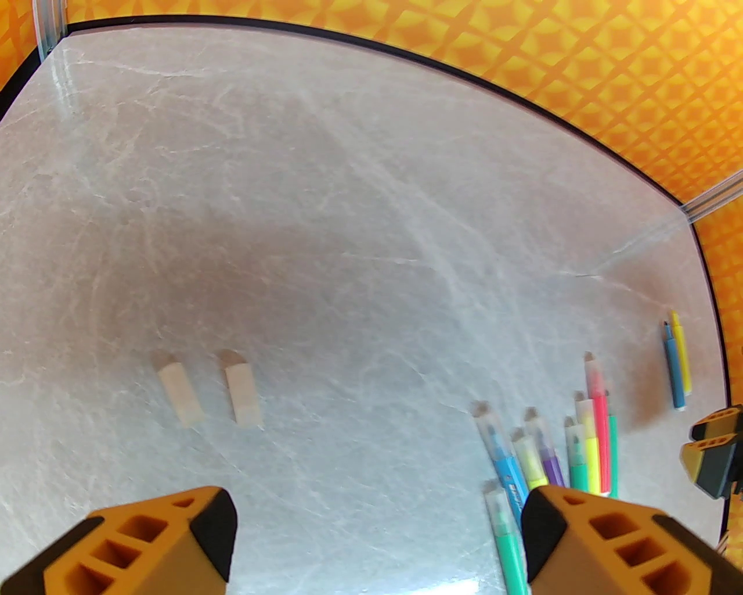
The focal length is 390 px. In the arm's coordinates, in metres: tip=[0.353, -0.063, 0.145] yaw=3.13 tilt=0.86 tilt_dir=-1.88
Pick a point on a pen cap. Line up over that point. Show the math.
Pen cap: at (584, 408)
Where the gripper would land: (274, 463)
Error right in the picture ≈ 0.261 m
Error up in the picture ≈ 0.029 m
Picture right, in the arm's axes = (cos(yaw), sin(yaw)) = (cos(3.13), sin(3.13)) = (-1.000, 0.012)
Picture up, in the arm's axes = (-sin(yaw), cos(yaw)) = (-0.012, -1.000)
Move = error right * picture right + error up * picture up = 0.261 * (-1.000, 0.012) + 0.029 * (-0.012, -1.000) = (-0.261, -0.026) m
Goal = tip + move = (0.353, -0.063) + (-0.261, -0.026) = (0.092, -0.089) m
Length of the move = sqrt((-0.261)^2 + (-0.026)^2) = 0.262 m
Already lined up (within 0.02 m)? 0.262 >= 0.02, so no
